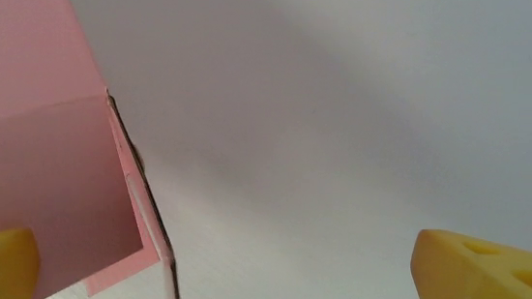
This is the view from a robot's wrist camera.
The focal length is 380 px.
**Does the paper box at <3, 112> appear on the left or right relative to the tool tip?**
left

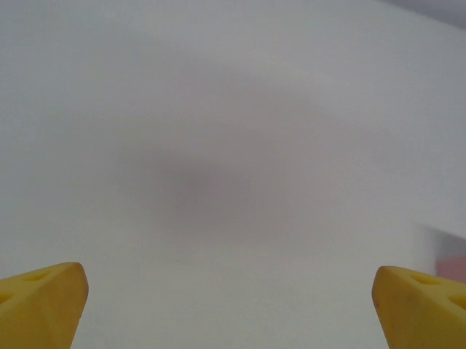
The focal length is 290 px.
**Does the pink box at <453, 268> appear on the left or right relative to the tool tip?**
right

